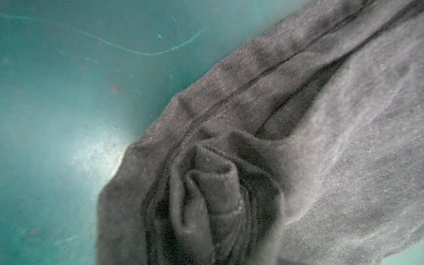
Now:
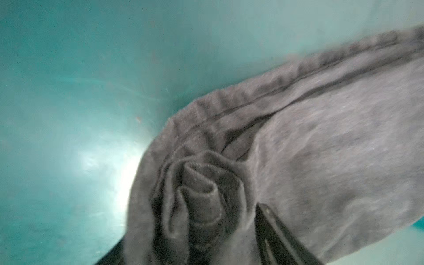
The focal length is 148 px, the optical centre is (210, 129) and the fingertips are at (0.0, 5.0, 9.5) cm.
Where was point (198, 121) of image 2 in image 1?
[224, 94]
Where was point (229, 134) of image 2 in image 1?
[275, 101]
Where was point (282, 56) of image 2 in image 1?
out of view
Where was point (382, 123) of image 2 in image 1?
out of view
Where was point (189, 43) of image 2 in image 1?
out of view
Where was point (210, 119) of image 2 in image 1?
[244, 88]
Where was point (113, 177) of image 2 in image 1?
[84, 184]
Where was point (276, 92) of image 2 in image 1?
[340, 26]
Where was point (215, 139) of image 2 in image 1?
[254, 111]
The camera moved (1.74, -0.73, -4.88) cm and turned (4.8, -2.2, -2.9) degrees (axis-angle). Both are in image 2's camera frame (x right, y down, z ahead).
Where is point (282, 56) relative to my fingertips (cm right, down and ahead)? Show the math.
In image 1: out of view, so can't triangulate
Depth by eye ≈ 13.9 cm
Right of the camera ≈ 6.8 cm
Down from the camera ≈ -6.5 cm
From the fingertips = (right, down, depth) - fingertips = (6.8, -6.5, 13.9) - (0.0, 5.0, 9.5) = (6.8, -11.5, 4.4) cm
Between the fingers? no
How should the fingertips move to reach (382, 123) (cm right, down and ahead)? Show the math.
In image 1: out of view, so can't triangulate
Depth by eye ≈ 14.5 cm
Right of the camera = (x - centre x) · depth / focal length = (382 - 210) · 14.5 / 148 = 16.9 cm
Down from the camera = (y - centre y) · depth / focal length = (123 - 129) · 14.5 / 148 = -0.6 cm
From the fingertips = (right, down, depth) - fingertips = (16.9, -0.6, 14.5) - (0.0, 5.0, 9.5) = (16.9, -5.6, 5.0) cm
Between the fingers? no
